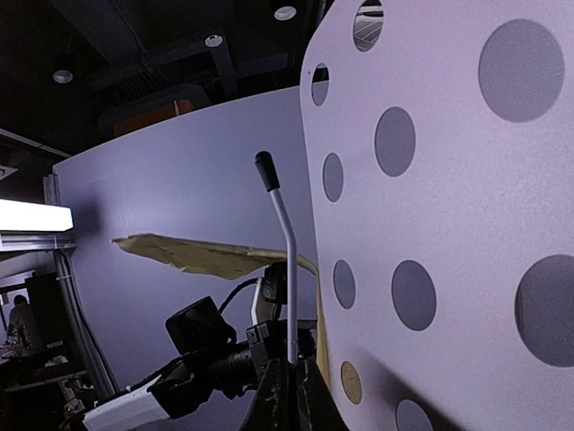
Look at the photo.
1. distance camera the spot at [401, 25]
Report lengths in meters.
0.068
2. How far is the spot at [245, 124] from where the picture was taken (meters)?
0.619
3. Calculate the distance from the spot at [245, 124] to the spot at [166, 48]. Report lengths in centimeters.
211.7
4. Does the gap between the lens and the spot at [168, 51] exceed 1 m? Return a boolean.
True
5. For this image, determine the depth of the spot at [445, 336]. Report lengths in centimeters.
6.2
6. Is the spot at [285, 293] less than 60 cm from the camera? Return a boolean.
True
